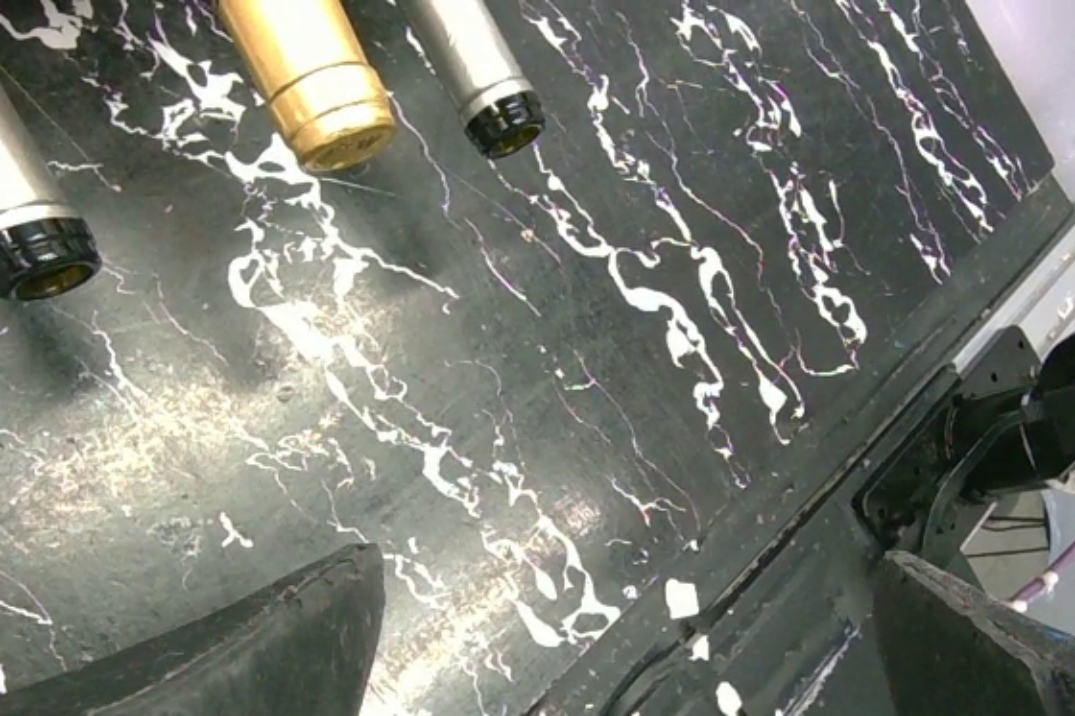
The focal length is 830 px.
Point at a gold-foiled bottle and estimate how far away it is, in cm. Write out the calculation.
Pixel: (310, 71)
Endpoints: (262, 95), (358, 46)
Span in pixels = √((358 − 262)² + (95 − 46)²) = 108 px
Real span ≈ 2.7 cm
Distance from the camera = focal length × real span / span in pixels = 830 × 2.7 / 108 = 20.8 cm
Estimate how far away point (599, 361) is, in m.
0.396
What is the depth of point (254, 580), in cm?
30.8
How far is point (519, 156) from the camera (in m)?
0.390
